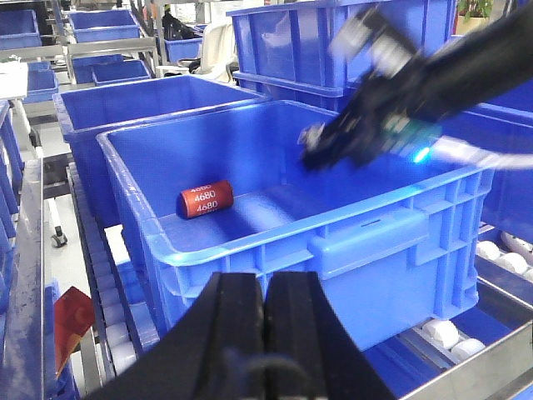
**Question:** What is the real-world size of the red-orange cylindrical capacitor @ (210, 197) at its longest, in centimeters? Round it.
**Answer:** 8 cm

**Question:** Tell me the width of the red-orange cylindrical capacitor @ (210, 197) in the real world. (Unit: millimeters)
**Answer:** 45 mm

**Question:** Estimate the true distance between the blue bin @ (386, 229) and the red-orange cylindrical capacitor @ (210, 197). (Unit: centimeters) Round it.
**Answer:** 38 cm

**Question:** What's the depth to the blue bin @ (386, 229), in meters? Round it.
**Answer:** 0.33 m

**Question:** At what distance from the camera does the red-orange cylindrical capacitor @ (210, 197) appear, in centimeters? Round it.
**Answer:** 66 cm

